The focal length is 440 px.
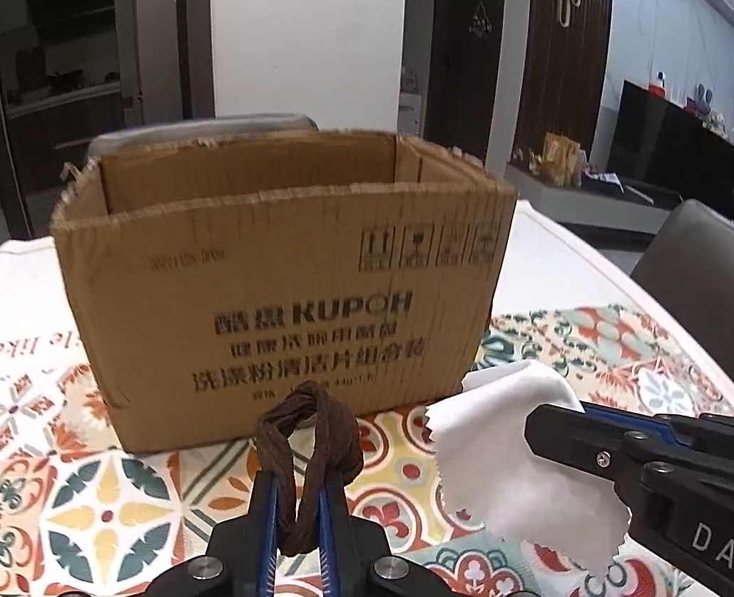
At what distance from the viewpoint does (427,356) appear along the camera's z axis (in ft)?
0.86

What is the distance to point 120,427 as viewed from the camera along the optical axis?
0.677ft

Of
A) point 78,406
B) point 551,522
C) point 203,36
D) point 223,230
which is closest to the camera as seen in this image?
point 551,522

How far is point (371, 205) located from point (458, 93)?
3225mm

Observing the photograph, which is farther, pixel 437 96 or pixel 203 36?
pixel 437 96

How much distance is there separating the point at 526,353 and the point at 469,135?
288.5 cm

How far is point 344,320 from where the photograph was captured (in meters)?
0.22

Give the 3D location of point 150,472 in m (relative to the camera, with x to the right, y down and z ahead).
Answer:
(-0.126, 0.100, 0.219)

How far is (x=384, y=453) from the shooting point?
256mm

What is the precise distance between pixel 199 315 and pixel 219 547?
0.13 m

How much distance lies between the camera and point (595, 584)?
0.616 ft

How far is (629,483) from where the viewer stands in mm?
90

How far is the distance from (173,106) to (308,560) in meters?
1.46

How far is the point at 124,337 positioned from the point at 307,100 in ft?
4.18

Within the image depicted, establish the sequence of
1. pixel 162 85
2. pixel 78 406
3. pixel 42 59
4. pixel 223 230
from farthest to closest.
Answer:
pixel 42 59 → pixel 162 85 → pixel 78 406 → pixel 223 230

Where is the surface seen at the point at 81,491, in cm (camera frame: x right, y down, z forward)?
(-16.5, 10.9, 19.7)

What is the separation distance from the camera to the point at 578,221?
2.37m

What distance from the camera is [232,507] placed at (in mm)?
210

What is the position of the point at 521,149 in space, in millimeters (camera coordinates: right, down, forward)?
(945, -913, 2434)

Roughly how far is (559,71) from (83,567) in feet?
9.57

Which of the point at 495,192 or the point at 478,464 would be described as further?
the point at 495,192

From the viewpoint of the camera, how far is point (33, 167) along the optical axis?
8.235 ft

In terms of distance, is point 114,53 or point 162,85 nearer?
point 162,85
